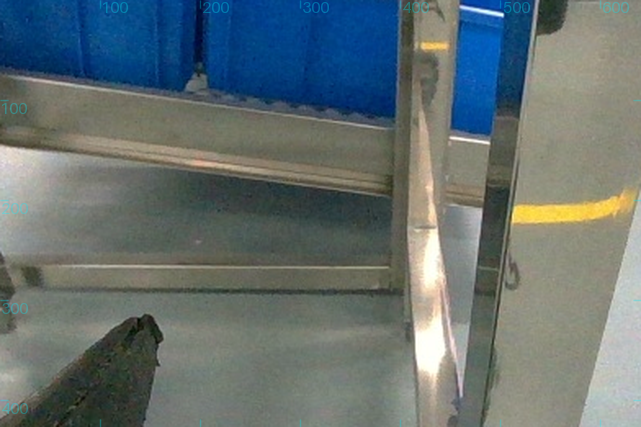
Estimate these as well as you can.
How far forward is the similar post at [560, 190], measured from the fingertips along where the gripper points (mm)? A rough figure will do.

98

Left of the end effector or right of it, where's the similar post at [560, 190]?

right

